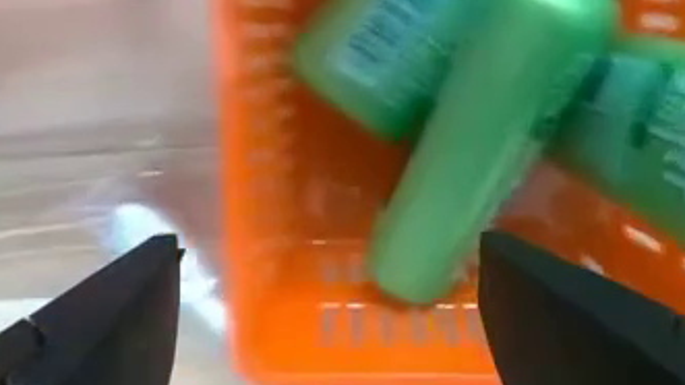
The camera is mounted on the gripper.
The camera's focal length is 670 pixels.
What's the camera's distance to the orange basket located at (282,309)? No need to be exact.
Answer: about 16 centimeters
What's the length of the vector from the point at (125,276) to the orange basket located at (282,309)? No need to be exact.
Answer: about 8 centimeters
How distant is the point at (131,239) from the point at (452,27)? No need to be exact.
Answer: about 10 centimeters
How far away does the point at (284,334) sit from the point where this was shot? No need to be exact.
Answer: about 16 centimeters
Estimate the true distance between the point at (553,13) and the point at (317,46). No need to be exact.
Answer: about 6 centimeters
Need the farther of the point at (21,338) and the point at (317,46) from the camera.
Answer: the point at (317,46)
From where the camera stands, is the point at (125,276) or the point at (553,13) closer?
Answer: the point at (125,276)
